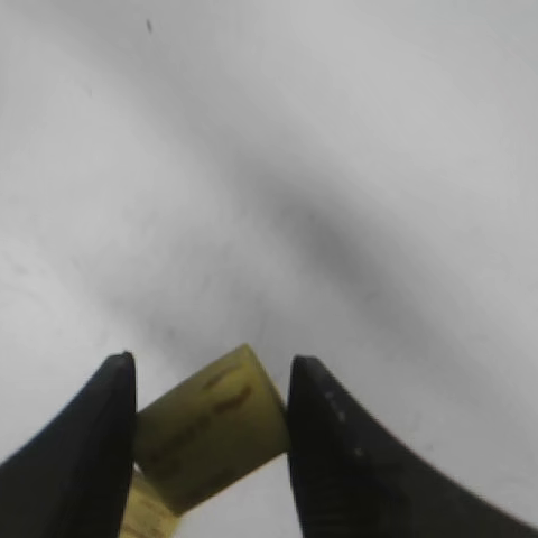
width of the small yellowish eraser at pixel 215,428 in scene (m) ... 0.02
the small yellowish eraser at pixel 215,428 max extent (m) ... 0.03
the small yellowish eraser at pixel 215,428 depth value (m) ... 0.11
